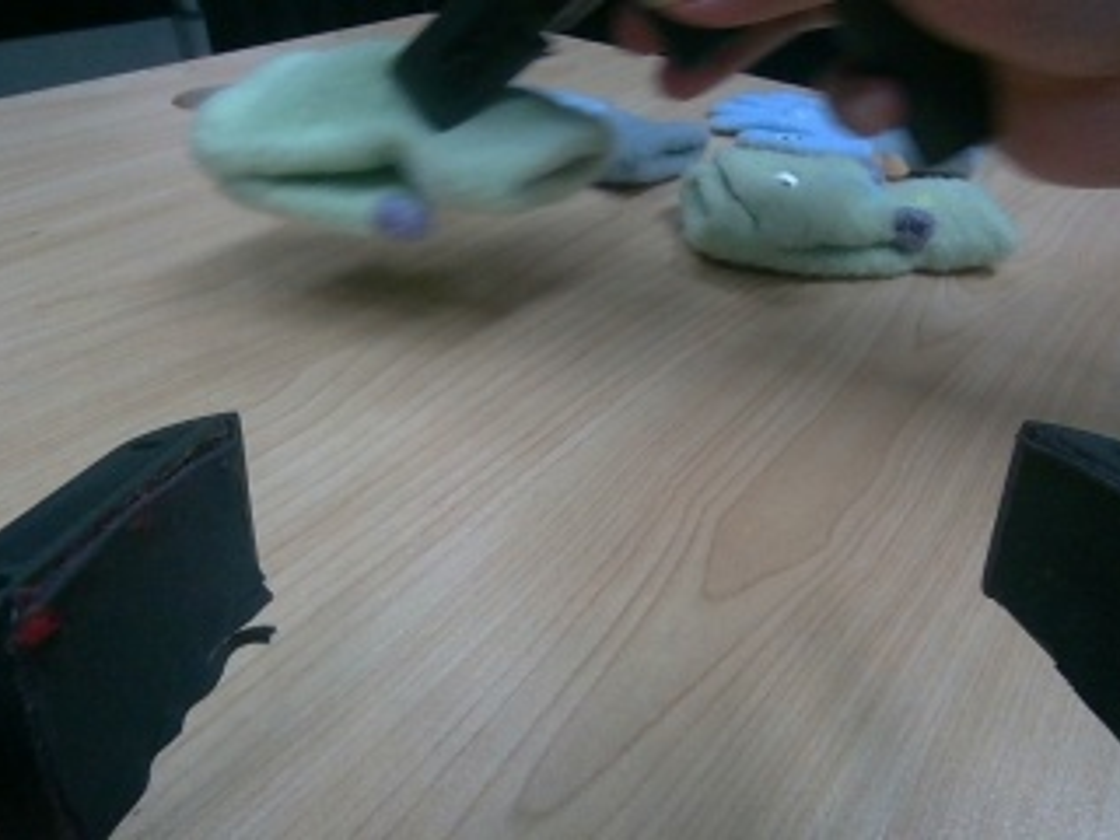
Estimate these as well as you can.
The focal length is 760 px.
> How long is it, the fuzzy pale green mitten at column 792, row 215?
I'd put the fuzzy pale green mitten at column 792, row 215 at 11.9 cm.
> Please tell me the depth of the fuzzy pale green mitten at column 792, row 215 as seen from the camera.
Somewhere near 26.3 cm.
